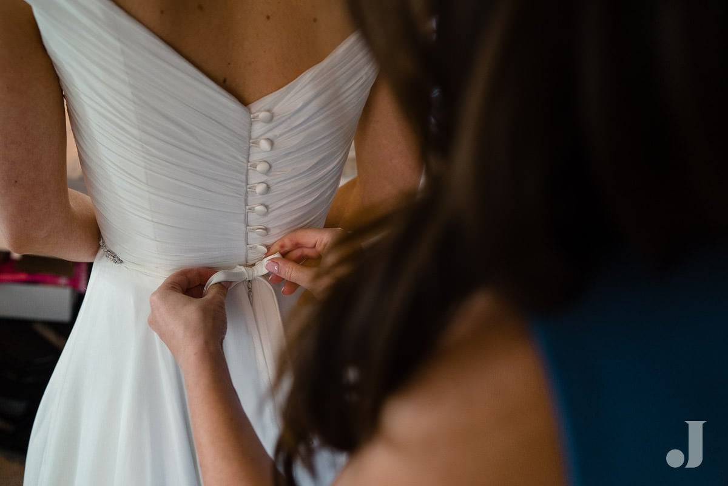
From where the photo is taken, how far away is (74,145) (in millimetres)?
1650

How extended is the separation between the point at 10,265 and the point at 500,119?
6.32ft

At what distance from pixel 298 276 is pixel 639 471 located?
0.55 metres

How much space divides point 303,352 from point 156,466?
0.56 meters

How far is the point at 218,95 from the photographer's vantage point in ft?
2.15

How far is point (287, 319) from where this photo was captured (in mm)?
882

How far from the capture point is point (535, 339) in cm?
31

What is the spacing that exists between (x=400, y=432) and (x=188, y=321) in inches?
17.0

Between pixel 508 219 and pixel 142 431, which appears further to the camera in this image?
pixel 142 431

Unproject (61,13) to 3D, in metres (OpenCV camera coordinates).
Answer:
(-0.33, -0.25, 0.58)

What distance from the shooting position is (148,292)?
0.85m

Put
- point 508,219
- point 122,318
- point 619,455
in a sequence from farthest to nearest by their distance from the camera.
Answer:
point 122,318 > point 619,455 > point 508,219

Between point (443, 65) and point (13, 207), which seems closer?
point (443, 65)

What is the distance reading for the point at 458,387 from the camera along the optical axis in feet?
1.04

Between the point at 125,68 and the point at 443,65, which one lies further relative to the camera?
the point at 125,68

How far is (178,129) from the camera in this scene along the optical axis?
68cm

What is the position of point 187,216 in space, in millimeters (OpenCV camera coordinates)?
(-256, -38, 766)

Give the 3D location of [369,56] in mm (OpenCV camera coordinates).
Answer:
(7, -261, 742)

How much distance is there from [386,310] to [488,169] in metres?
0.11

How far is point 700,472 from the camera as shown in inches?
14.2

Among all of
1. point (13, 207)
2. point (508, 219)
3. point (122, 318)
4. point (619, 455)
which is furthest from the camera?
point (122, 318)

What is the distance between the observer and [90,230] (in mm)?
862

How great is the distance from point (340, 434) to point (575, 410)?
182 mm
